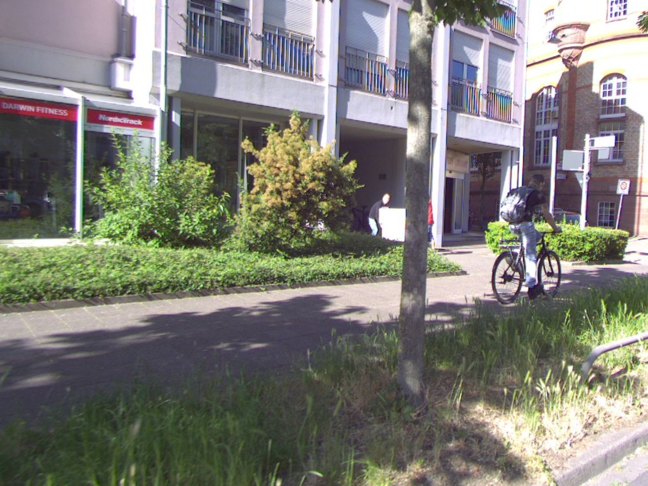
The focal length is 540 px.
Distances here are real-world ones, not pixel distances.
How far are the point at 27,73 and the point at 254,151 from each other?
19.0 feet

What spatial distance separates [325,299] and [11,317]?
3.36 m

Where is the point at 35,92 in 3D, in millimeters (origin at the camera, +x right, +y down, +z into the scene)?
(-5643, -2860, 10923)

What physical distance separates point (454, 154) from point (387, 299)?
1332 cm

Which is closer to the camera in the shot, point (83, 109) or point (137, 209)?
point (137, 209)

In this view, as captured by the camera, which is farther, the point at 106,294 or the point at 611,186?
the point at 611,186

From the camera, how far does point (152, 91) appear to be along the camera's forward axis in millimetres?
10770

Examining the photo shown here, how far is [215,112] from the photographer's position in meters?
13.4

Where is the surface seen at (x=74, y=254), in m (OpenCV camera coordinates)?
(-3.03, 0.13, 6.85)

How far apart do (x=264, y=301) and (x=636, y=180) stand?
27.9 m

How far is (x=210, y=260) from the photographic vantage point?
294 inches

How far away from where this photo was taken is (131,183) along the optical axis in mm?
8586

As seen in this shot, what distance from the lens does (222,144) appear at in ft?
57.1

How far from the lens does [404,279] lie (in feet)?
28.8

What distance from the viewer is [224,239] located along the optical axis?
28.2 feet

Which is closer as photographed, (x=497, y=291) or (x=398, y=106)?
(x=497, y=291)

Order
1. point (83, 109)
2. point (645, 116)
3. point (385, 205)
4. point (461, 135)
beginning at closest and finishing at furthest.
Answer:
point (83, 109), point (385, 205), point (461, 135), point (645, 116)

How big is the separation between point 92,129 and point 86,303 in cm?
473

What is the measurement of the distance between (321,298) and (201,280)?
5.02 ft

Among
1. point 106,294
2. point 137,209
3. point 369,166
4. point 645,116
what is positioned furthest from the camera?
point 645,116

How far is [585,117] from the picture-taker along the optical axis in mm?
30041

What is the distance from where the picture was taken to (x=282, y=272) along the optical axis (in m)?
7.67

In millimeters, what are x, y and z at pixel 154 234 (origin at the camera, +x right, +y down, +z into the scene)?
(-2633, -131, 8641)
